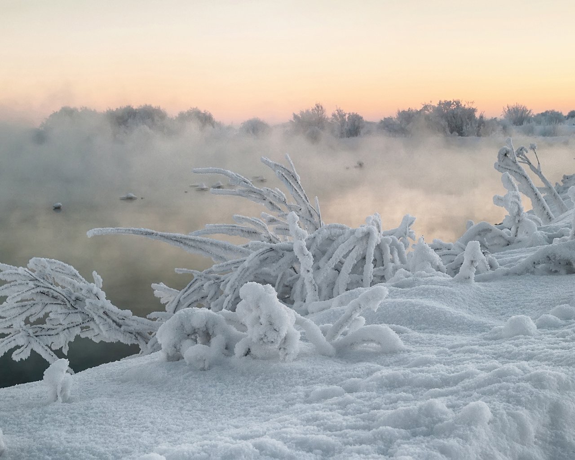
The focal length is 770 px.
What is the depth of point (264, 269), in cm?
461.3
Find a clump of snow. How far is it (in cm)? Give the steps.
Location: (197, 338)
Opposite edges: (156, 336), (240, 338)
Size in pixels = √((240 - 156)² + (338 - 336)²) = 84 px
True size ≈ 32.2 cm
Depth = focal length × true size / size in pixels = 770 × 32.2 / 84 = 295.2 cm
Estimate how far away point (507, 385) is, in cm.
245.8
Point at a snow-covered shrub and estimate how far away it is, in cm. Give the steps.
Location: (281, 249)
Opposite edges: (88, 235), (408, 244)
Size in pixels = √((408 - 88)² + (244 - 235)²) = 320 px
True size ≈ 195.9 cm
Depth = focal length × true size / size in pixels = 770 × 195.9 / 320 = 471.4 cm
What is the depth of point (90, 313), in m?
4.543
